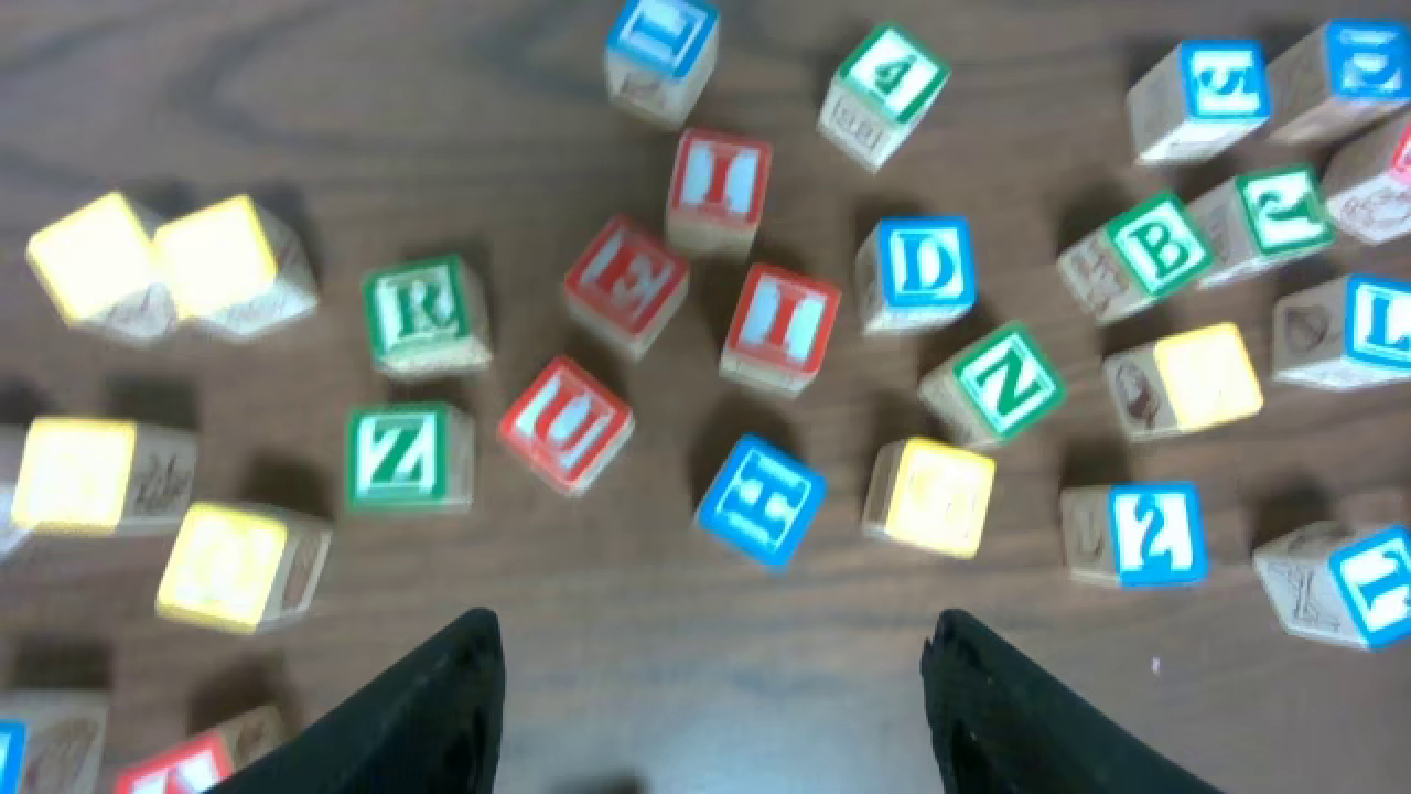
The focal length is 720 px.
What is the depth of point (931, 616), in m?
0.244
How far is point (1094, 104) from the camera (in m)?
0.279
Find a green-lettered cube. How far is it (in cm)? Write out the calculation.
Location: (408, 440)
Endpoints: (410, 404), (410, 508)
Apparent size = 508 - 404 = 104 px
True size ≈ 3.1 cm
Depth = focal length * true size / apparent size = 720 * 3.1 / 104 = 21.5 cm
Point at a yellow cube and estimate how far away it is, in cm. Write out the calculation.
Location: (933, 481)
Endpoints: (917, 545), (942, 444)
Apparent size = sqrt((942 - 917)^2 + (545 - 444)^2) = 104 px
True size ≈ 3.2 cm
Depth = focal length * true size / apparent size = 720 * 3.2 / 104 = 22.2 cm
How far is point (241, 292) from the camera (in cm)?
21.7
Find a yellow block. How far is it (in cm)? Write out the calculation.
Location: (1202, 360)
Endpoints: (1196, 332), (1222, 423)
Apparent size = sqrt((1222 - 1196)^2 + (423 - 332)^2) = 95 px
True size ≈ 3.1 cm
Depth = focal length * true size / apparent size = 720 * 3.1 / 95 = 23.5 cm
